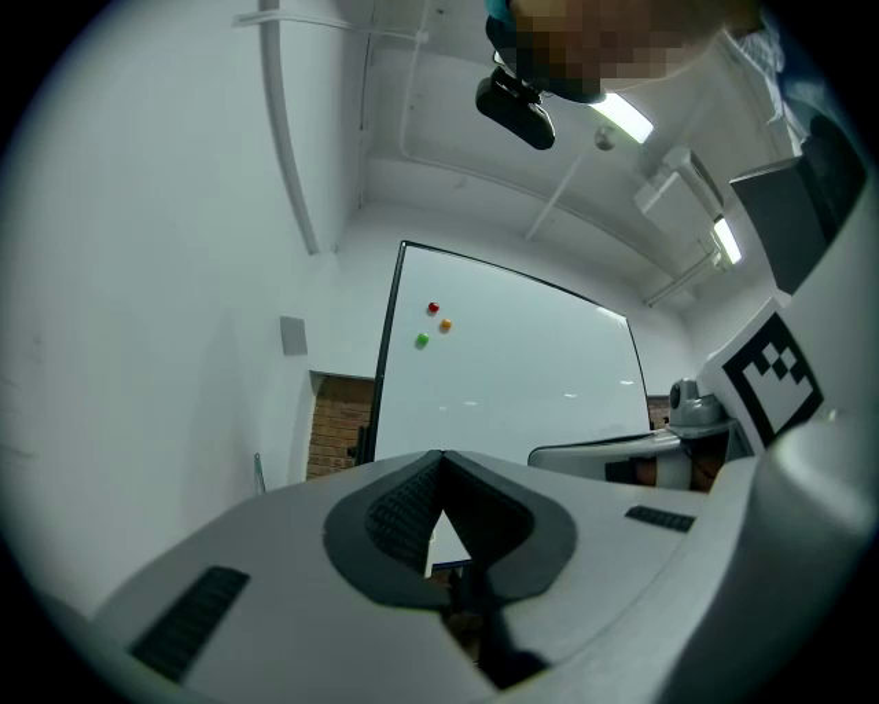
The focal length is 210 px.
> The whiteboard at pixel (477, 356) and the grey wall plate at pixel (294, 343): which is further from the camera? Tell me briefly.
The grey wall plate sits farther back.
